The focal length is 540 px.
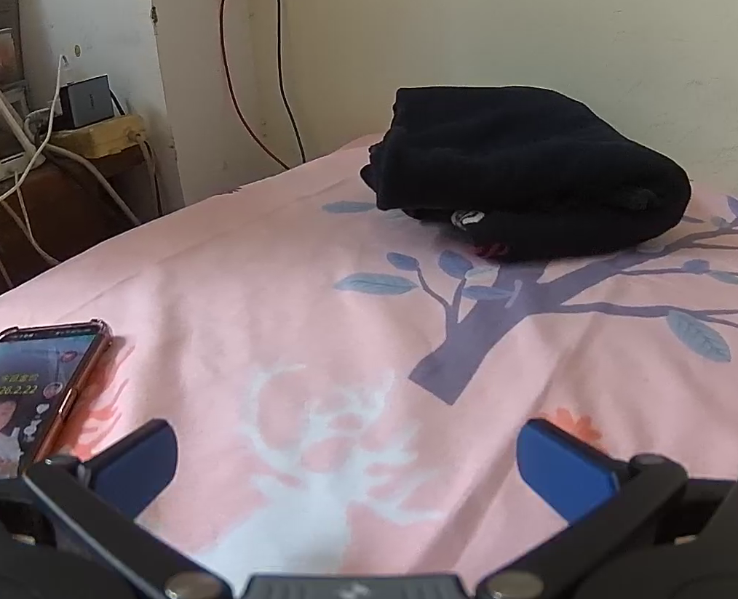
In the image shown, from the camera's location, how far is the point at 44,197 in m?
0.587

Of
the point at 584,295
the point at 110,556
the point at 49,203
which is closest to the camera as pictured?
the point at 110,556

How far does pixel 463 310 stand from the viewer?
286 millimetres

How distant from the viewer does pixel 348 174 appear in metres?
0.499

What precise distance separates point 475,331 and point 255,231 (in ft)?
0.682

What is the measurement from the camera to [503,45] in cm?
45.9

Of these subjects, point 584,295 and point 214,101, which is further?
point 214,101

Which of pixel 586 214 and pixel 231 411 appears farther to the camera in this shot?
pixel 586 214

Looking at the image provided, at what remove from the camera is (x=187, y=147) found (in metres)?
0.638

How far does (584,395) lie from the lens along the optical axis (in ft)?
0.711

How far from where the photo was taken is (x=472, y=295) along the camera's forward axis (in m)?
0.298

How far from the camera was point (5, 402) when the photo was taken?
0.221m

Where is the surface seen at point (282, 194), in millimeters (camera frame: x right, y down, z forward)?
(-77, -93, 470)

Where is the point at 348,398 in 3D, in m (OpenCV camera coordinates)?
(-0.009, 0.043, 0.231)

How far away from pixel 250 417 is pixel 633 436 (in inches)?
6.30

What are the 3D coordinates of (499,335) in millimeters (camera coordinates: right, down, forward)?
(65, 18, 263)

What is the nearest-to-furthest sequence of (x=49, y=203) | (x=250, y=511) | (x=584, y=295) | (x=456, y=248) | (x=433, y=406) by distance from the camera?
(x=250, y=511), (x=433, y=406), (x=584, y=295), (x=456, y=248), (x=49, y=203)

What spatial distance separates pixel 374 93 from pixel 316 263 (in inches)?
12.28

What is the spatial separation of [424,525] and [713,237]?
12.41 inches

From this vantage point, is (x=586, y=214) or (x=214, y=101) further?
(x=214, y=101)

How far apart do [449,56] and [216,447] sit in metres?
0.443

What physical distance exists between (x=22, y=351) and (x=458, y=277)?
0.847 feet

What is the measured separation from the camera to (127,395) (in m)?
0.241
